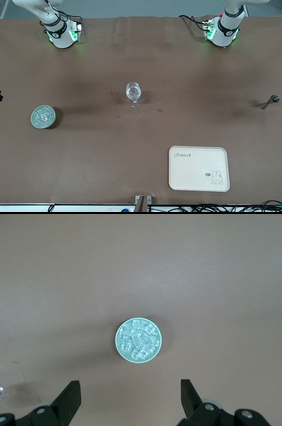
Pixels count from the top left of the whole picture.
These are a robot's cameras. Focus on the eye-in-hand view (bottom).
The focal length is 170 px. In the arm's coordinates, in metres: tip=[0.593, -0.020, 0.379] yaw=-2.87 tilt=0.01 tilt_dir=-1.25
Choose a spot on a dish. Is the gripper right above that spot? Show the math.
Dish: at (120, 346)
Where the gripper would land: (137, 328)
Gap right in the image ≈ -0.052 m
Gap up in the image ≈ -0.052 m
Image right, in the arm's axes = (cos(yaw), sin(yaw)) = (cos(-2.87), sin(-2.87)) = (-0.963, -0.268)
Image up, in the arm's axes = (-sin(yaw), cos(yaw)) = (0.268, -0.963)
Move = gap right × image right + gap up × image up = -0.052 × (-0.963, -0.268) + (-0.052) × (0.268, -0.963) = (0.036, 0.064) m
New position = tip + move = (0.593, -0.020) + (0.036, 0.064) = (0.629, 0.044) m
Distance to move = √(0.036² + 0.064²) = 0.073 m
Lined up (within 0.02 m)? 0.073 ≥ 0.02, so no
